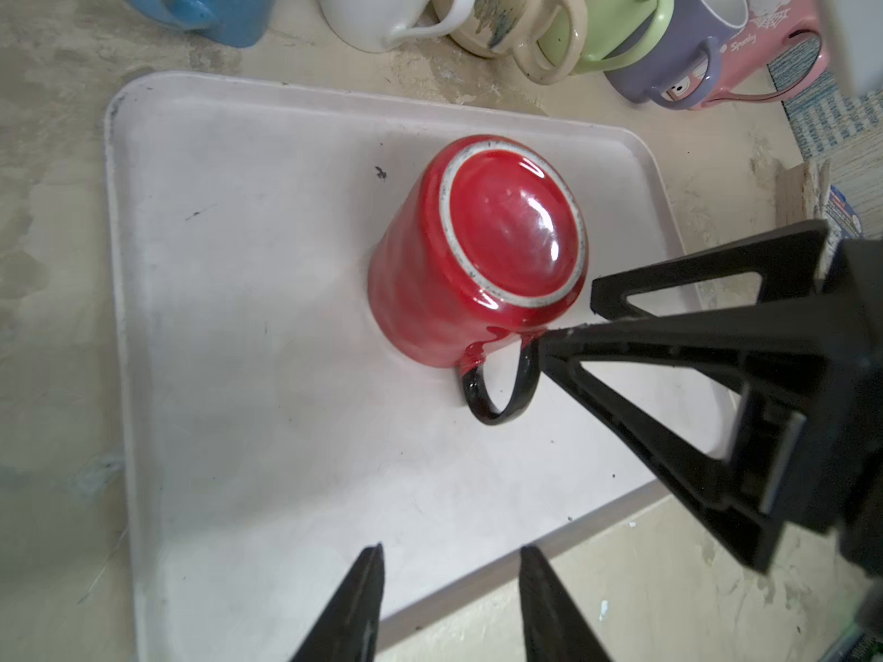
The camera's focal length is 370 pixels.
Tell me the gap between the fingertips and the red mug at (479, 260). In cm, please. Something like 8.2 cm.
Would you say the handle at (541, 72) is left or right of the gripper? That's right.
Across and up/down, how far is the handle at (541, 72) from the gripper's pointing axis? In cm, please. To line the gripper up with the handle at (541, 72) in its own frame, it should move 6.1 cm to the right and 11.7 cm up.
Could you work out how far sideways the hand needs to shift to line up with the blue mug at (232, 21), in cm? 11.2 cm to the left, approximately.
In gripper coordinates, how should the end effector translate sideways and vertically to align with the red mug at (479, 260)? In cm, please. Shift 0.8 cm to the right and 4.5 cm up.
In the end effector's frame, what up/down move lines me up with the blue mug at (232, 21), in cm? You'd move 13.0 cm up.
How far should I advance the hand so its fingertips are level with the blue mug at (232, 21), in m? That'd be 0.167 m.
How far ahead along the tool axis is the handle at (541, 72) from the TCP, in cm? Around 24.7 cm forward.
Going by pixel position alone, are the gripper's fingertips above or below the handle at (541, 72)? The gripper's fingertips appear below the handle at (541, 72) in the 2D image.
